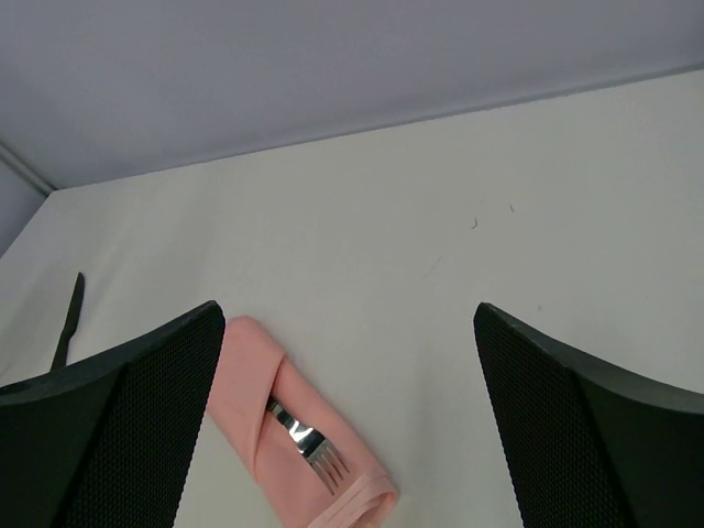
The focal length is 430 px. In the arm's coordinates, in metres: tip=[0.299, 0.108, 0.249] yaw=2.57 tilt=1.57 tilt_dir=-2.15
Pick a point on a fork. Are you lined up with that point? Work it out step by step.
Fork: at (319, 451)
Going straight down, the gripper lands at: (452, 479)
Offset right in the image ≈ -0.100 m
Offset up in the image ≈ 0.024 m
Image right, in the arm's axes = (cos(yaw), sin(yaw)) = (cos(2.57), sin(2.57)) = (-0.841, 0.541)
Image up, in the arm's axes = (-sin(yaw), cos(yaw)) = (-0.541, -0.841)
Move = offset right · image right + offset up · image up = -0.100 · (-0.841, 0.541) + 0.024 · (-0.541, -0.841) = (0.071, -0.074) m
Goal = tip + move = (0.299, 0.108) + (0.071, -0.074) = (0.370, 0.034) m
Distance to move = √(0.071² + (-0.074)²) = 0.103 m
Lined up (within 0.02 m)? 0.103 ≥ 0.02, so no
